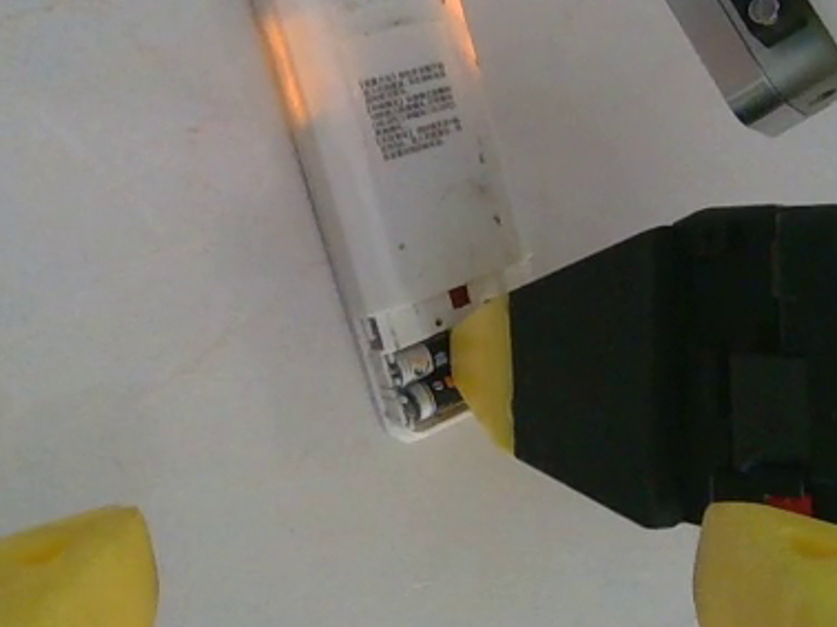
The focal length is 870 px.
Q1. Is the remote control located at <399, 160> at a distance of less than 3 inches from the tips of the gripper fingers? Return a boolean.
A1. False

